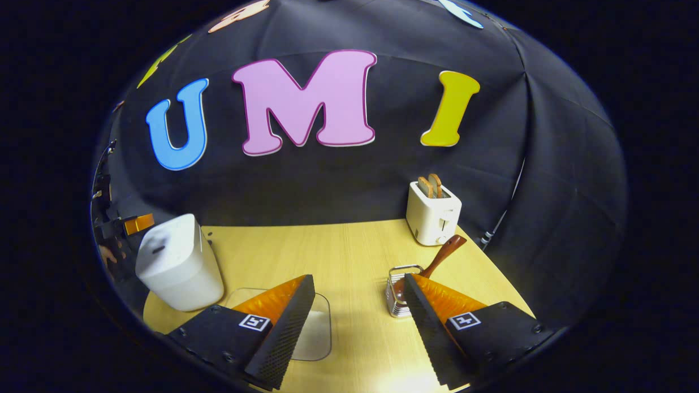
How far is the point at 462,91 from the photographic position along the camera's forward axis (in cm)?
39.1

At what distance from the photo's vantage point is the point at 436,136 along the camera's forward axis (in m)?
0.50

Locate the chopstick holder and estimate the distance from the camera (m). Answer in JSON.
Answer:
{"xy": [397, 292], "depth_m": 0.297}

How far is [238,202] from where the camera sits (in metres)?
0.55

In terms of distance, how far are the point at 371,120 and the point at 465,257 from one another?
0.53 m

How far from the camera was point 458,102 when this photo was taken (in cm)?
41.6

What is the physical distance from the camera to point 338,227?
0.65m

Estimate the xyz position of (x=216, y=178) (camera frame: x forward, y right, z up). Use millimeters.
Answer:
(473, -430, 68)

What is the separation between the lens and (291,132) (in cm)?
41.9

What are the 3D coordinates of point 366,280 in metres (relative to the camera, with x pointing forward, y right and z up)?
(0.418, 0.043, -0.242)

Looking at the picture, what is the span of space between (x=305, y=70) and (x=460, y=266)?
713mm

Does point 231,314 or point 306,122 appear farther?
point 306,122

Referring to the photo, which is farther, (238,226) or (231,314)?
(238,226)

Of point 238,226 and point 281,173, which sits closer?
point 281,173

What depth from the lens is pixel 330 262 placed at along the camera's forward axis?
1.603 feet

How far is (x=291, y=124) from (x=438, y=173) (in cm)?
50.7

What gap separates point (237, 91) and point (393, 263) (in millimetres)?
681

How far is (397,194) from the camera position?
0.61 m

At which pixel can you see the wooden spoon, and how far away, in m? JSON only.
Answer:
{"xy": [440, 257], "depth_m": 0.281}
